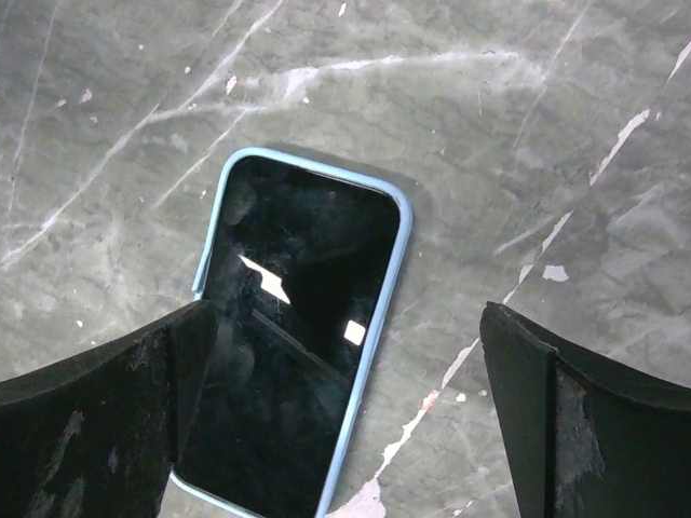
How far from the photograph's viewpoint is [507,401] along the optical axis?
0.121m

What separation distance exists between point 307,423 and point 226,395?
1.42 inches

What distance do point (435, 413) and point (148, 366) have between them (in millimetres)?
120

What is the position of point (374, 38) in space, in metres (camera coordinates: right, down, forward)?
(0.011, -0.082, 0.172)

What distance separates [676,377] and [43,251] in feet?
0.885

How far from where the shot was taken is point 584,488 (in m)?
0.078

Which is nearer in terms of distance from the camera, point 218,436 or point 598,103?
point 598,103

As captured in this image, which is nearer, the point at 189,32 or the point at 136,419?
the point at 136,419

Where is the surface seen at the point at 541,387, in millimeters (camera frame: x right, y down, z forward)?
(42, 27, 97)

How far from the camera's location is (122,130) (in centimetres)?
20.2

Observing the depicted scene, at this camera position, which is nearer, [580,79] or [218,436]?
[580,79]

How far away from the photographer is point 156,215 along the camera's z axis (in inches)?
8.05

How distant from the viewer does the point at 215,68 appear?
18.9 centimetres

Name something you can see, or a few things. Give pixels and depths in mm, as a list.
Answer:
- table [655, 162]: 155 mm
- blue-cased phone [305, 269]: 180 mm

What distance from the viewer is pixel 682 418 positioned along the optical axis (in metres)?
0.053

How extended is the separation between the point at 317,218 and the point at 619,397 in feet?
0.406

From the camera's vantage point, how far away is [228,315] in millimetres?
191

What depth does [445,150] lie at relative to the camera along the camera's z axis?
0.172 metres
